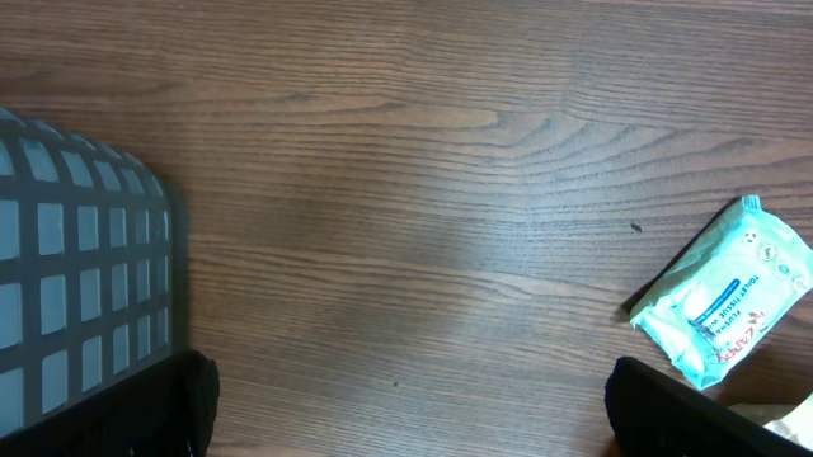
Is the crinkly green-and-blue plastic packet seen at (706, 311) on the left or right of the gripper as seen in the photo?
Easy: right.
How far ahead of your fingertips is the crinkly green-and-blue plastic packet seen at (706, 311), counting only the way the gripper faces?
About 15.5cm, forward only.
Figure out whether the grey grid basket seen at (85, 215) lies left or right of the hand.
It's left for the grey grid basket seen at (85, 215).
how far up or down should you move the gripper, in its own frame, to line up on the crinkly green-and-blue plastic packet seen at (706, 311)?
In the gripper's frame, the vertical correction needed to align with the crinkly green-and-blue plastic packet seen at (706, 311) is 10.1cm down.
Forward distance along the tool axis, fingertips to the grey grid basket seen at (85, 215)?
That'd be 12.2cm.
